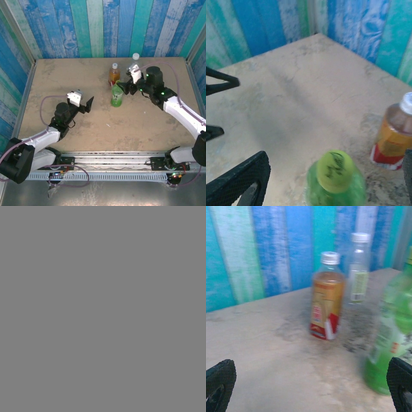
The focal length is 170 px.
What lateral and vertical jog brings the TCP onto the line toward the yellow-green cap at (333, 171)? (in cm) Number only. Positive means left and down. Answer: +0.2, +3.8
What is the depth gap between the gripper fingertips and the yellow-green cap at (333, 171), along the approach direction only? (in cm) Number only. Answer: 2.3
